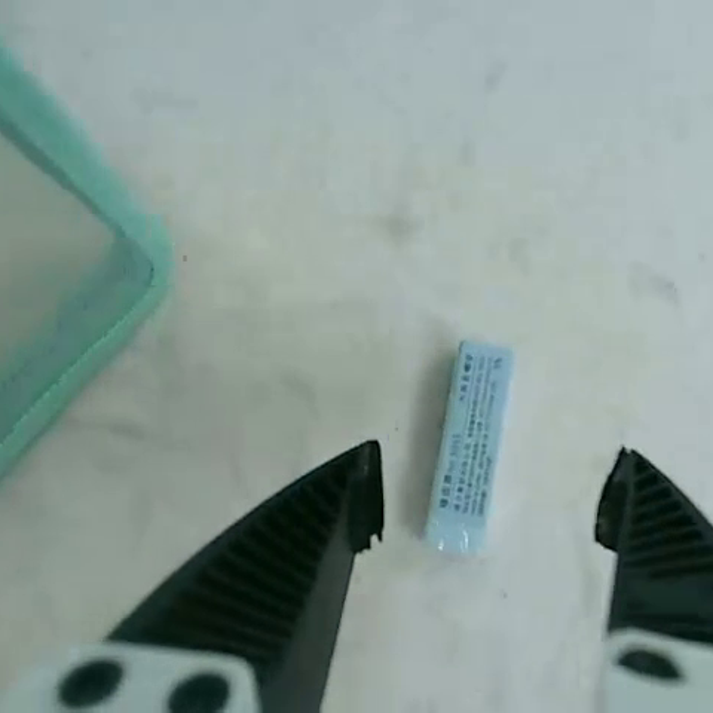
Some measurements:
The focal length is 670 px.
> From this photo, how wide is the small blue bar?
1.5 cm
